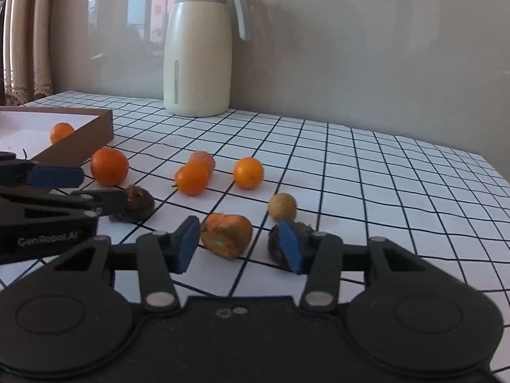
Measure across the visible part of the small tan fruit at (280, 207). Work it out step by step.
Physical size ≈ 2.4 cm
Edge pixels: (268, 207), (296, 207)
Apparent size = 296 − 268 = 28 px
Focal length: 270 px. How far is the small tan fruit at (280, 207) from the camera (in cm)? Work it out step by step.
Distance from the camera = focal length × physical size / apparent size = 270 × 2.4 / 28 = 23.1 cm
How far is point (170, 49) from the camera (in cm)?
46.3
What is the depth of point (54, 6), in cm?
64.9
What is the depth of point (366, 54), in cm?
46.5
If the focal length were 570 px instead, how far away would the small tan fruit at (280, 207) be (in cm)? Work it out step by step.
Distance from the camera = focal length × physical size / apparent size = 570 × 2.4 / 28 = 48.9 cm
